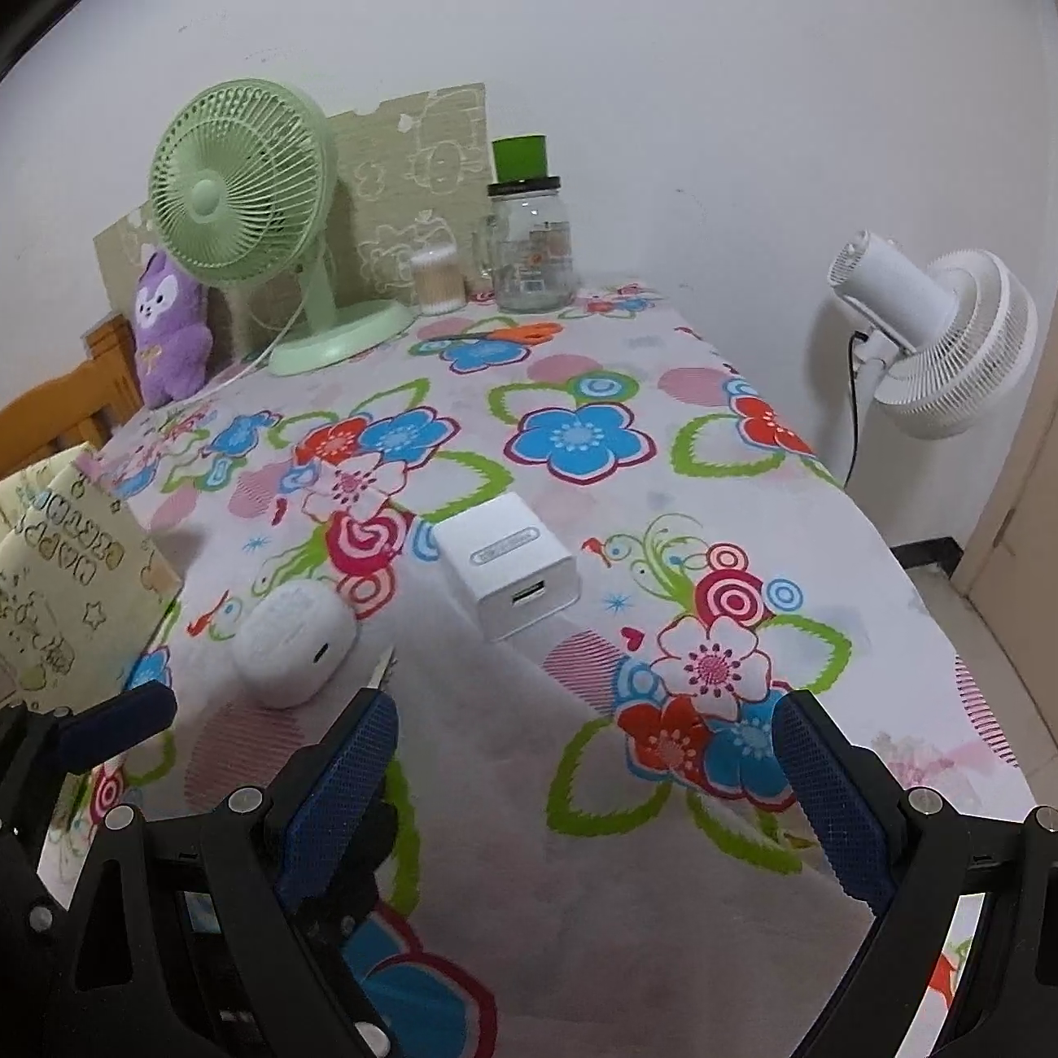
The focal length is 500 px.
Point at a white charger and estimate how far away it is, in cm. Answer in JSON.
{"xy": [513, 574], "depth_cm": 16.6}
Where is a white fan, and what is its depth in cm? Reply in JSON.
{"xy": [955, 321], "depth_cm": 42.2}
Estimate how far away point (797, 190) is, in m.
0.49
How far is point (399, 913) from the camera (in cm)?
10.7
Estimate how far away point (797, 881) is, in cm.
10.6
